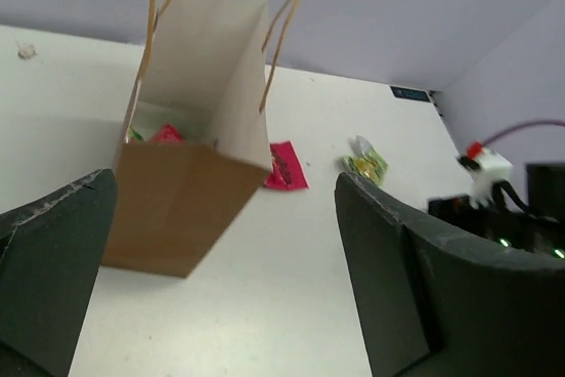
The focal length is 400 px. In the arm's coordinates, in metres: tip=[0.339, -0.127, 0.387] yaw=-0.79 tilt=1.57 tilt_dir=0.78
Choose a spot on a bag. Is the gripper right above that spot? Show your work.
Bag: pixel (201, 84)
Going straight down, the gripper lands at: (100, 358)
Gap right in the image ~ 0.045 m
Gap up in the image ~ 0.292 m
Image right, in the arm's axes = (cos(yaw), sin(yaw)) = (cos(-0.79), sin(-0.79)) = (0.704, -0.710)
Image up, in the arm's axes = (-sin(yaw), cos(yaw)) = (0.710, 0.704)
Move = gap right * image right + gap up * image up = 0.045 * (0.704, -0.710) + 0.292 * (0.710, 0.704) = (0.239, 0.174) m
Goal = tip + move = (0.339, -0.127) + (0.239, 0.174) = (0.578, 0.047) m
Distance to move = sqrt(0.239**2 + 0.174**2) = 0.296 m
Lined up (within 0.02 m)? 0.296 >= 0.02, so no
